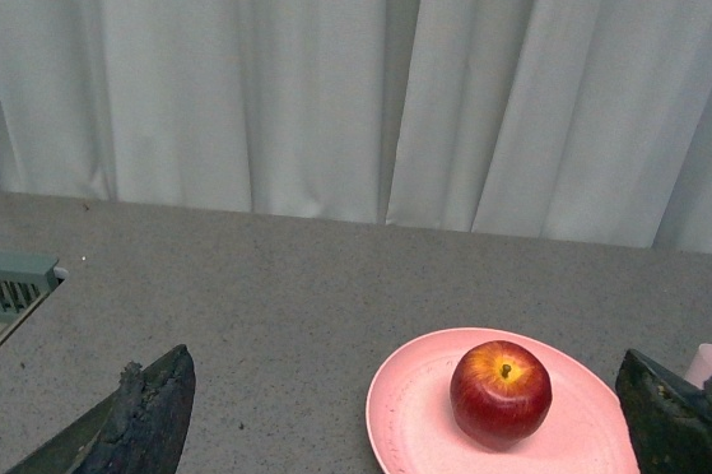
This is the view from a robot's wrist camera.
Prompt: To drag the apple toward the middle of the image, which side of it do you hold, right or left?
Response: left

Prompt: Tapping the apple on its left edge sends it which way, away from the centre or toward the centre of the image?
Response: away from the centre

